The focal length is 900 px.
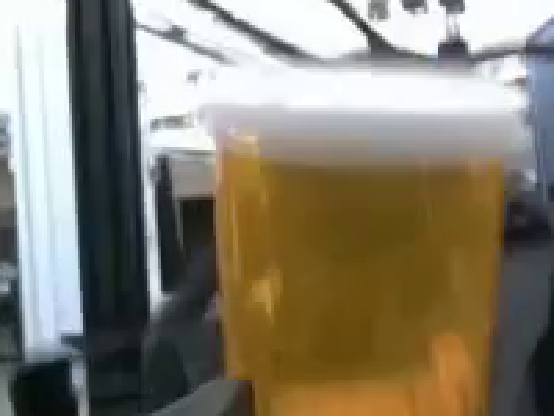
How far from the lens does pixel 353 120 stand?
0.392 feet

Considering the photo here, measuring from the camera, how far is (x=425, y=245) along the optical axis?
0.12 m

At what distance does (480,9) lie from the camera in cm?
444.6

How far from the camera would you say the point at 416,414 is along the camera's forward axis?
12.6 centimetres

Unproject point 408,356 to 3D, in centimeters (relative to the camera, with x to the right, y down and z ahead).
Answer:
(1.9, 2.1, 12.6)

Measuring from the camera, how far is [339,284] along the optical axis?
0.411ft

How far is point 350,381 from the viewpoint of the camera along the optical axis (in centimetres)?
12.7

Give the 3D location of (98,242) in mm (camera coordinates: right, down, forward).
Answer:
(-112, 24, 612)

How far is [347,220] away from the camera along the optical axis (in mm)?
124

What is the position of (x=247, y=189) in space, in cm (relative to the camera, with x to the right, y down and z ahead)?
(-0.3, -0.2, 12.6)

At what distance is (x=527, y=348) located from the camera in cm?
18.7

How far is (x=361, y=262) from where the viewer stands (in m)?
0.12

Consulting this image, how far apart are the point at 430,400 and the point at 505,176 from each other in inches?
1.33
